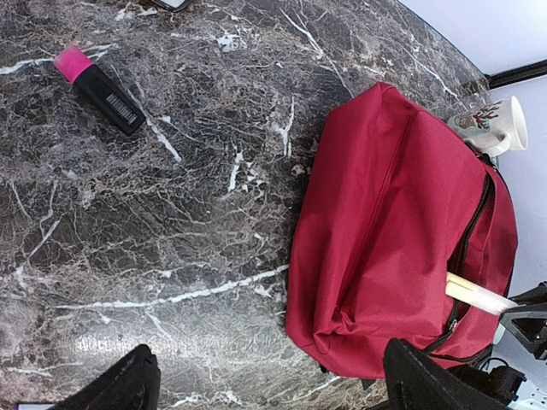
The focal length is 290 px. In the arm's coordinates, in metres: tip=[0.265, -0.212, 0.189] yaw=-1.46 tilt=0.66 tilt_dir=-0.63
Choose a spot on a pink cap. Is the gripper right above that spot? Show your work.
Pink cap: pixel (73, 63)
Where the gripper would land: (180, 277)
Error right in the picture ≈ -0.106 m
Error up in the picture ≈ 0.186 m
Picture right, in the arm's axes = (cos(yaw), sin(yaw)) = (cos(-1.46), sin(-1.46)) = (0.111, -0.994)
Picture up, in the arm's axes = (-sin(yaw), cos(yaw)) = (0.994, 0.111)
Move = error right * picture right + error up * picture up = -0.106 * (0.111, -0.994) + 0.186 * (0.994, 0.111) = (0.173, 0.126) m
New position = tip + move = (0.265, -0.212) + (0.173, 0.126) = (0.438, -0.086) m
Length of the move = sqrt(0.173^2 + 0.126^2) = 0.214 m
Lined up (within 0.02 m)? 0.214 >= 0.02, so no
